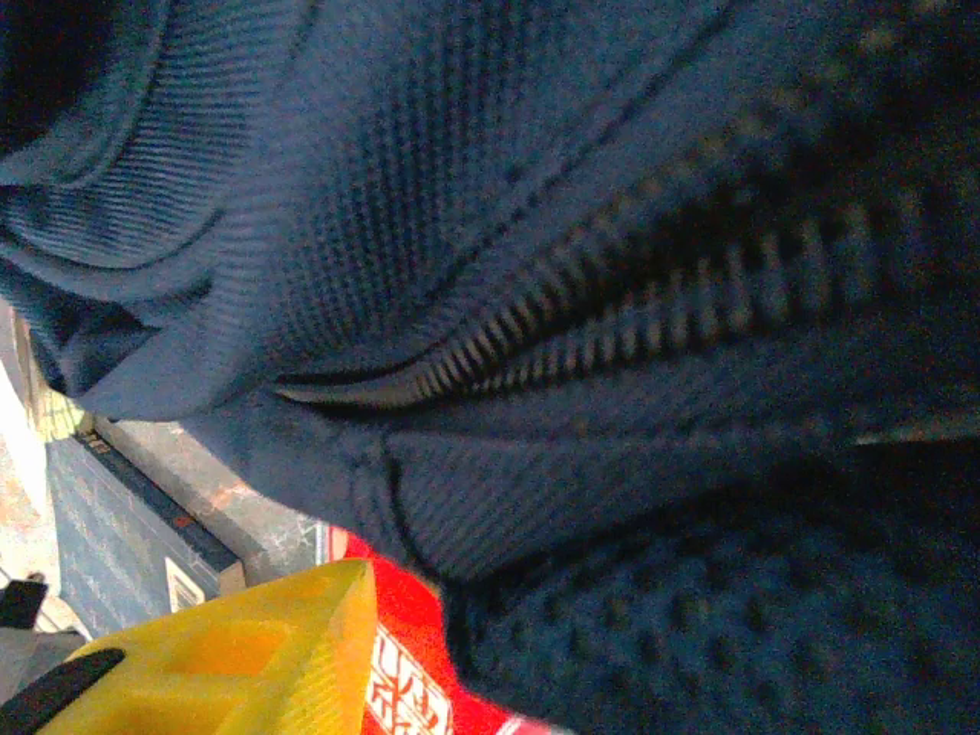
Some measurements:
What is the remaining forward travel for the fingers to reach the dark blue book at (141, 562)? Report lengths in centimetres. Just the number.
12.0
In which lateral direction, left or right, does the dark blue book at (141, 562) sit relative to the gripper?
left
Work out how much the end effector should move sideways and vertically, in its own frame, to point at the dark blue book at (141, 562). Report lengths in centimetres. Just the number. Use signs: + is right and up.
(-15.0, -11.3)
